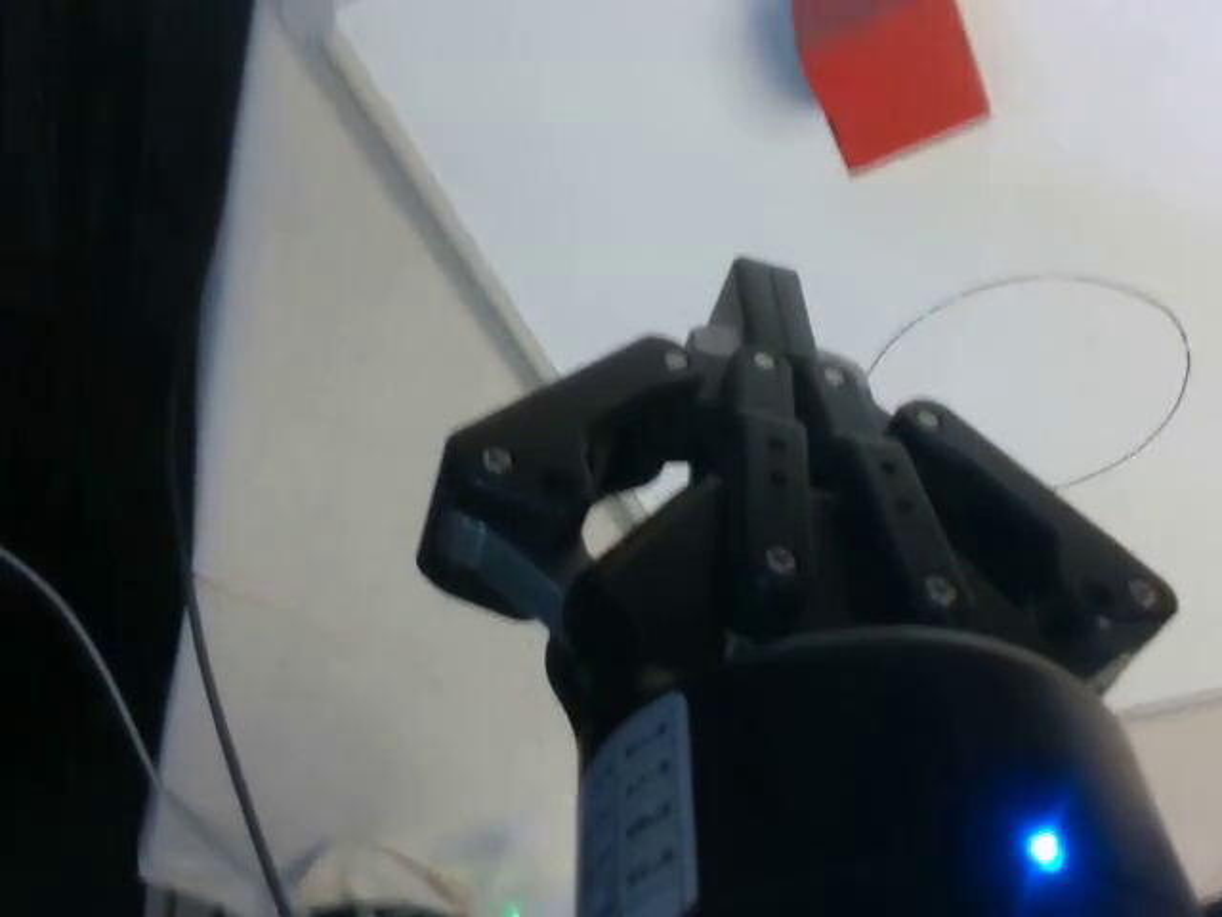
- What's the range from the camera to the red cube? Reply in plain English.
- It's roughly 0.37 metres from the lens.
